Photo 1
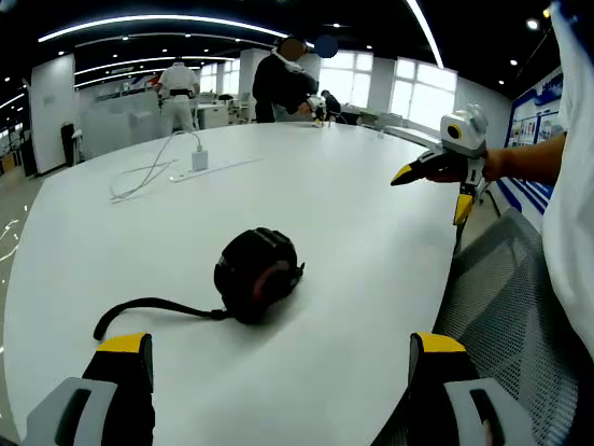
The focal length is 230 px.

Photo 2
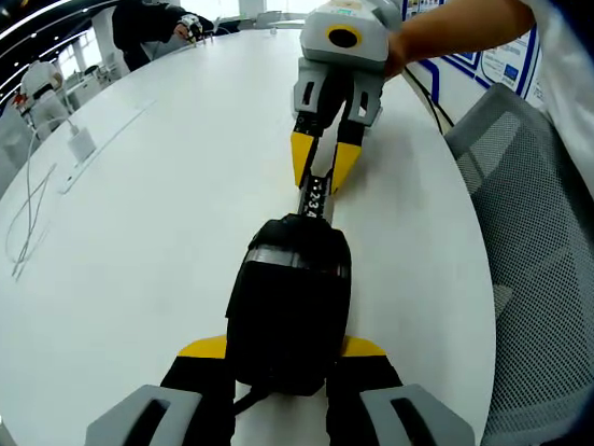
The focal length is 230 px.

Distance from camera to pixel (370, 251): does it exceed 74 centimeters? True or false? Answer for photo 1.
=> false
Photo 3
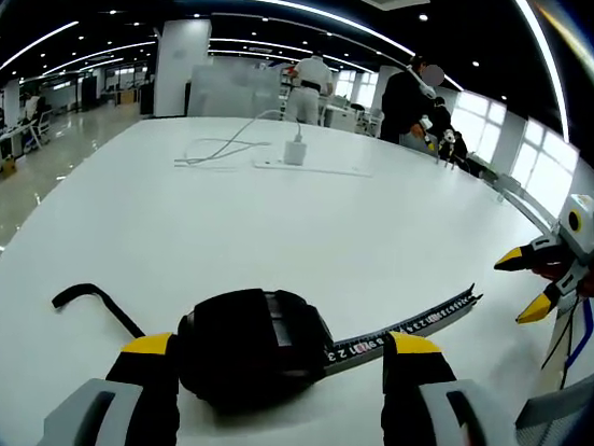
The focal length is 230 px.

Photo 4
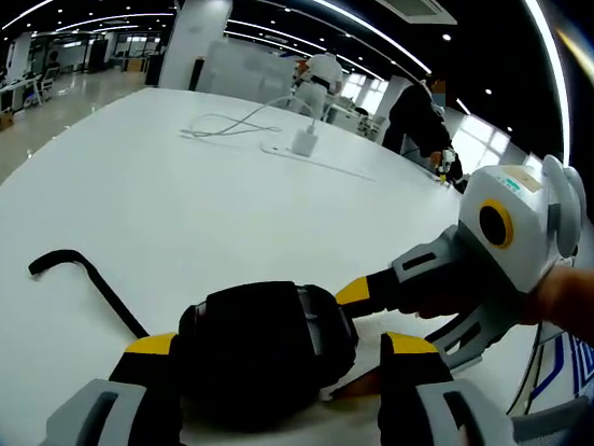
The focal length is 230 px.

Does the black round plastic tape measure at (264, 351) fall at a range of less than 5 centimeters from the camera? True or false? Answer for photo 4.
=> false
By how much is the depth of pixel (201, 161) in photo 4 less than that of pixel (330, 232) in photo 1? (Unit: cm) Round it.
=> 6 centimeters
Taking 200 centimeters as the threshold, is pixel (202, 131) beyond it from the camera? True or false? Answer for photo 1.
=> false
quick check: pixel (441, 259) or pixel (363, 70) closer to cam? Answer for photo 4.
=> pixel (441, 259)
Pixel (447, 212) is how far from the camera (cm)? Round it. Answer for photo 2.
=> 21 centimeters
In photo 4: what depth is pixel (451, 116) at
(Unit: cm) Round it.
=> 460 centimeters
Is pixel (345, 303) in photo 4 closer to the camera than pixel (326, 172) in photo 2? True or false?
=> true
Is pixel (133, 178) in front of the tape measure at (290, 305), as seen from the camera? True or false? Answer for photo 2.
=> false
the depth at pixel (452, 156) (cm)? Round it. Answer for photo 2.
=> 28 centimeters
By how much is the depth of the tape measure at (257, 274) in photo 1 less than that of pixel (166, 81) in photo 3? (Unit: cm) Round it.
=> 295 centimeters
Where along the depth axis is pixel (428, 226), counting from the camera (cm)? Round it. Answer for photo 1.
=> 45 centimeters
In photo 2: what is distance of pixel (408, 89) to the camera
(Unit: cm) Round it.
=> 43 centimeters
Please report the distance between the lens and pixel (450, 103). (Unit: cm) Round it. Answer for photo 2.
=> 198 centimeters
